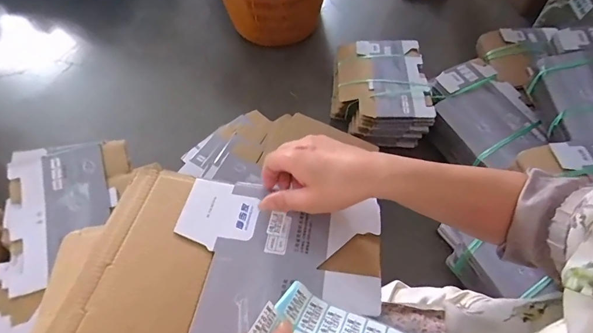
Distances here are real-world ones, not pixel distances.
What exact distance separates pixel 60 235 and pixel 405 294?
61.4 cm

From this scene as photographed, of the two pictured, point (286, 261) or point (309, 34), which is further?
point (309, 34)

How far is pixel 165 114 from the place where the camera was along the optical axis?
1.594 meters

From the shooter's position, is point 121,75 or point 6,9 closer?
point 121,75

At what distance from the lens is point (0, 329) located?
0.611 m

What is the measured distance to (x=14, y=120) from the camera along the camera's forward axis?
1.330m

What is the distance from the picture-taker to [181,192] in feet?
1.291

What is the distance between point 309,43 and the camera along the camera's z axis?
132.0cm

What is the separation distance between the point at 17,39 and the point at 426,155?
2.022m

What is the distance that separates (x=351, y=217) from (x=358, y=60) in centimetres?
83.4

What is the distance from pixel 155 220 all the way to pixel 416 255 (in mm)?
726

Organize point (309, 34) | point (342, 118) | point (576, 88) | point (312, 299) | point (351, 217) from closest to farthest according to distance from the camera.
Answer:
point (312, 299)
point (351, 217)
point (576, 88)
point (342, 118)
point (309, 34)

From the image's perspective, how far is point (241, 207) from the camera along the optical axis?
38.8 centimetres

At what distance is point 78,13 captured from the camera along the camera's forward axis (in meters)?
1.749

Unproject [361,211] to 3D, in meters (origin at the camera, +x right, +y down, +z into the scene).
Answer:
(0.071, 0.048, 0.385)

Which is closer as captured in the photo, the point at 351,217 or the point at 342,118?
the point at 351,217

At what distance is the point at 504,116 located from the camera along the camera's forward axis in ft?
3.148

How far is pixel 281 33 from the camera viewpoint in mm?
1288

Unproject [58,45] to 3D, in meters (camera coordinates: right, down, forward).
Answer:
(-1.205, -0.620, 1.899)

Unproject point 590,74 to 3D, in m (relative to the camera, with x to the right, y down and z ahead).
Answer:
(0.731, -0.229, 0.823)

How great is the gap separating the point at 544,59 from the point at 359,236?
822 millimetres

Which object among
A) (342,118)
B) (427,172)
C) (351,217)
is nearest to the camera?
(427,172)

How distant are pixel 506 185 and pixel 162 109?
4.875ft
